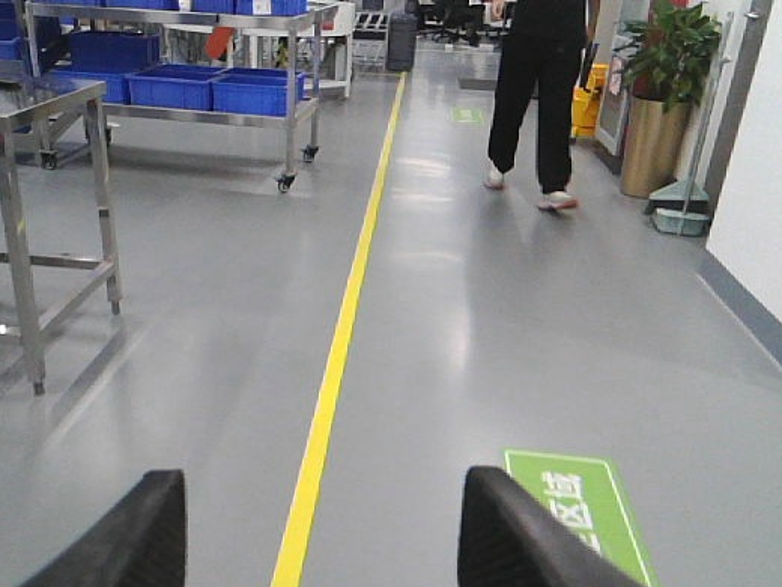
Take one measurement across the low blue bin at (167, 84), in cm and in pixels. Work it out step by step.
True size ~ 47.4 cm
Endpoints: (128, 81), (211, 89)
Size in pixels = sqrt((211 - 128)**2 + (89 - 81)**2) = 83 px
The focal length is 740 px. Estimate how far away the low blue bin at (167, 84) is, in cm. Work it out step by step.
Depth = focal length * true size / size in pixels = 740 * 47.4 / 83 = 422.6 cm
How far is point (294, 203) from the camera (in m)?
3.926
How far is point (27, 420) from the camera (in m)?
2.007
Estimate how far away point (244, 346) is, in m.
2.442
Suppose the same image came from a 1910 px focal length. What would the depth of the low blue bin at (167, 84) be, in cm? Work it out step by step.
Depth = focal length * true size / size in pixels = 1910 * 47.4 / 83 = 1090.8 cm
